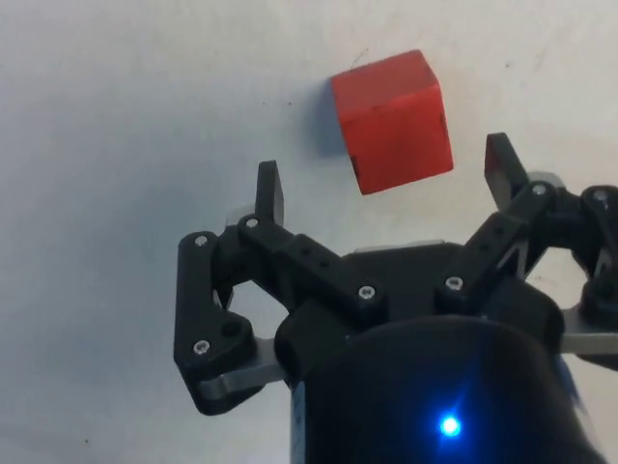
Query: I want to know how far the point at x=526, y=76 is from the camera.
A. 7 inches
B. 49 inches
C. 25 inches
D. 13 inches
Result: D.
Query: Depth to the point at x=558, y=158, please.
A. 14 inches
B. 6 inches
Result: A.
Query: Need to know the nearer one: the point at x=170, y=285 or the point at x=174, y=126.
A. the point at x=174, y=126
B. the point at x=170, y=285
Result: A.
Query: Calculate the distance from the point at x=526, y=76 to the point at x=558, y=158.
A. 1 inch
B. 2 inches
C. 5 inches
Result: B.
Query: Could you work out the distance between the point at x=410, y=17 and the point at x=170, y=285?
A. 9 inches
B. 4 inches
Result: A.
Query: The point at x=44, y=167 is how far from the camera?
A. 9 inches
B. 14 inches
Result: B.
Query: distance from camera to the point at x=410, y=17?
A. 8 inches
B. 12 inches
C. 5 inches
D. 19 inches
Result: B.
